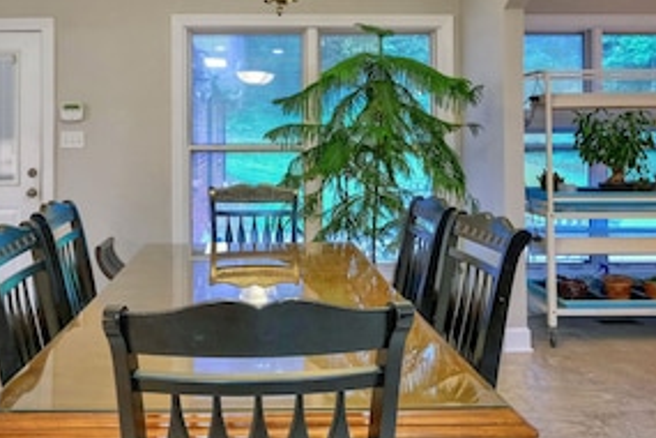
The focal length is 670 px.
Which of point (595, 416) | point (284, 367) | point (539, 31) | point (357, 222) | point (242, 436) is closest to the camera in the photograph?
point (242, 436)

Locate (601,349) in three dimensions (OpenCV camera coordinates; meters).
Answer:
(1.56, 0.72, 4.19)

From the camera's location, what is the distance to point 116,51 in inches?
164

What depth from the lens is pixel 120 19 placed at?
415cm

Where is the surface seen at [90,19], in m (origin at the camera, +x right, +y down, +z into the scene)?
(-1.57, -1.31, 4.13)

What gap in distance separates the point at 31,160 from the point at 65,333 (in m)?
2.94

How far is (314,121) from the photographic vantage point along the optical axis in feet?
13.2

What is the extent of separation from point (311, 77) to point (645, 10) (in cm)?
243

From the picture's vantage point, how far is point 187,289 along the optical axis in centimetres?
211

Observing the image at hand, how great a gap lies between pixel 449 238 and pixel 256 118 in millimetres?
2635

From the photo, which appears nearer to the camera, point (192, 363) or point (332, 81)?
point (192, 363)

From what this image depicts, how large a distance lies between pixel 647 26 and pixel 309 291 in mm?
3945

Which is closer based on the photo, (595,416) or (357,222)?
(595,416)

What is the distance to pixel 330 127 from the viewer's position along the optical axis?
3.71 metres

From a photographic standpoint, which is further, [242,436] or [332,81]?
[332,81]

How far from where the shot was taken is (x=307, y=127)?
3.89 m

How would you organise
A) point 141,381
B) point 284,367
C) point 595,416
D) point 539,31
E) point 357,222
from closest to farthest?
point 141,381 → point 284,367 → point 595,416 → point 357,222 → point 539,31

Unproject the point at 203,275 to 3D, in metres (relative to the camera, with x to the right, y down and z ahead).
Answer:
(-0.44, 0.19, 2.31)

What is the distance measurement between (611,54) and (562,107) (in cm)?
117

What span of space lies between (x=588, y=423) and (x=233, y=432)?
2.37 m

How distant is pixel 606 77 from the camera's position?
13.5ft

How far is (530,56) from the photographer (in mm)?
4924

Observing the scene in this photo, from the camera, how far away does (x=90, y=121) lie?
166 inches
